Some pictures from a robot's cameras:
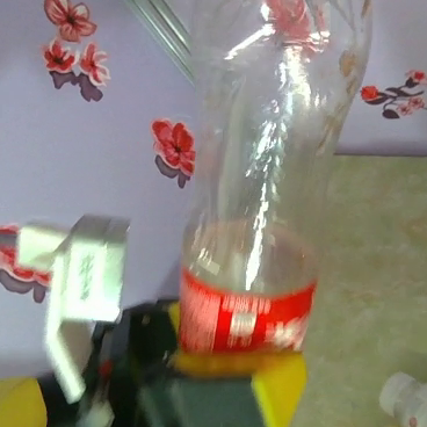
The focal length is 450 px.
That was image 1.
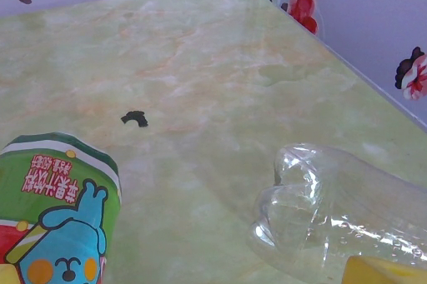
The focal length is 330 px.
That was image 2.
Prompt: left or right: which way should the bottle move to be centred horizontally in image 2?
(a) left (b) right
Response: (b)

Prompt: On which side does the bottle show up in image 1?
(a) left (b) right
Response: (b)

